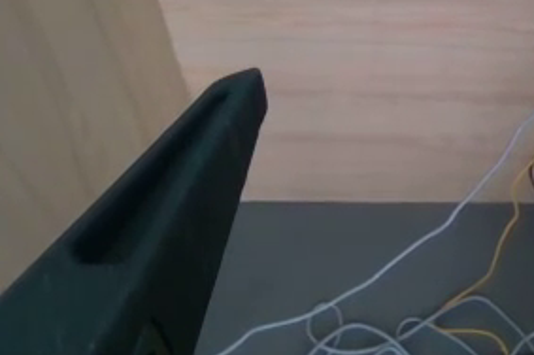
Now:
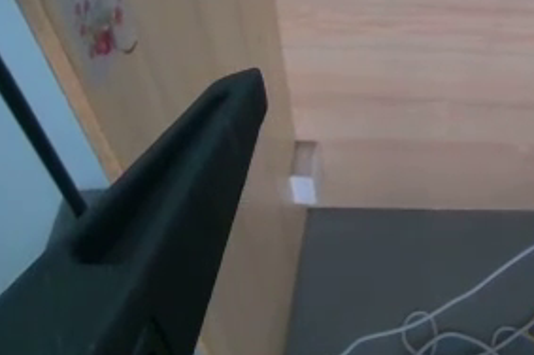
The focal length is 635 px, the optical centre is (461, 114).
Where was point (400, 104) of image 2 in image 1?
[298, 95]
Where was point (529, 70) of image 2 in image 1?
[420, 59]
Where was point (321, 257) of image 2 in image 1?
[233, 249]
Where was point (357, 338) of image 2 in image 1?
[261, 328]
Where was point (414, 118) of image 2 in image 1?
[313, 108]
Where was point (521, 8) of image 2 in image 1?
out of view
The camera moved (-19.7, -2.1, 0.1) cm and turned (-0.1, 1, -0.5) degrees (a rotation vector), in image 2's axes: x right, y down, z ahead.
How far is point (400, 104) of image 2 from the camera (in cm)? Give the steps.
Same point in image 1: (298, 95)
Lens distortion: small
With the camera's turn undone = (298, 95) rotated by (0.1, -1, 0.5) degrees = (286, 92)
Parallax in x = 286 - 400 = -114 px
Pixels from centre = 286 - 461 = -175 px
Depth = (focal length * move right - pixels from centre * move ahead) / parallax = (635 * (-19.7) - (-175) * 0.1) / (-114) = (-12509.5 - (-17.5)) / (-114) = -12492 / (-114) = 109.6 cm
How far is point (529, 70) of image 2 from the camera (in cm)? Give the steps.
Same point in image 1: (420, 59)
Lens distortion: small
With the camera's turn undone = (420, 59) rotated by (0.1, -1, 0.5) degrees = (409, 57)
Parallax in x = 409 - 529 = -120 px
Pixels from centre = 409 - 461 = -52 px
Depth = (focal length * move right - pixels from centre * move ahead) / parallax = (635 * (-19.7) - (-52) * 0.1) / (-120) = (-12509.5 - (-5.2)) / (-120) = -12504.3 / (-120) = 104.2 cm
